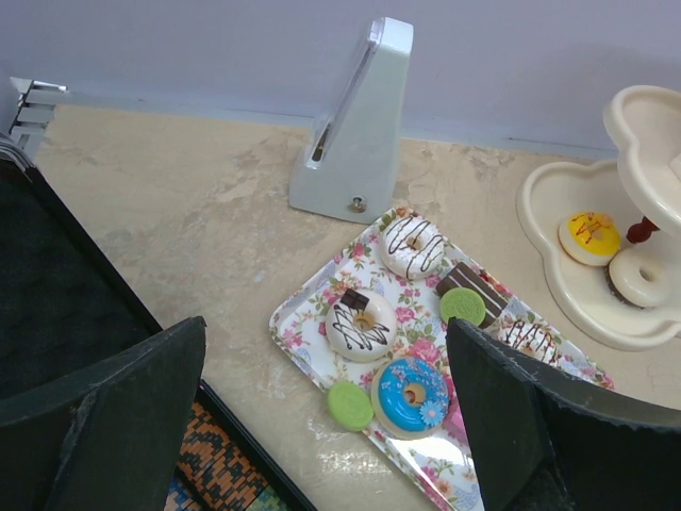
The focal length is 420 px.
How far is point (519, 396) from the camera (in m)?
0.089
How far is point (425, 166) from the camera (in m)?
0.524
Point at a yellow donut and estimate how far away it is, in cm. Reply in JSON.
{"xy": [587, 234], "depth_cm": 47.1}
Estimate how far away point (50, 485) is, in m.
0.069
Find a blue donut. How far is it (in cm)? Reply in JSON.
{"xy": [412, 388], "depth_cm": 35.8}
